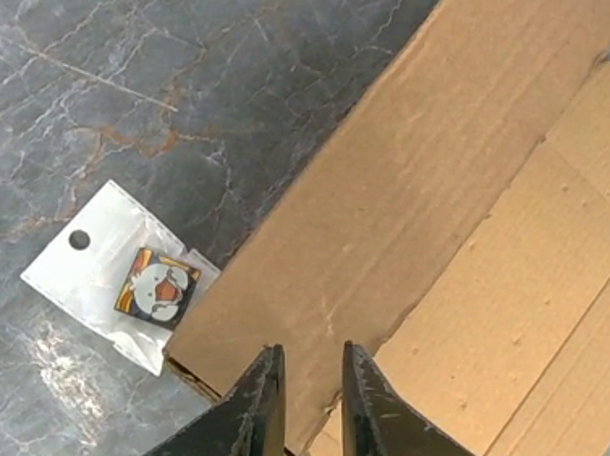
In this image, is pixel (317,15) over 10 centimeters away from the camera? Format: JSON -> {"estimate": true}
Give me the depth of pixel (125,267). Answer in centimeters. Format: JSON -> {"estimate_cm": 25.1}
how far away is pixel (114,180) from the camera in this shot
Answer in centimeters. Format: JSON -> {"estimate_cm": 25.8}
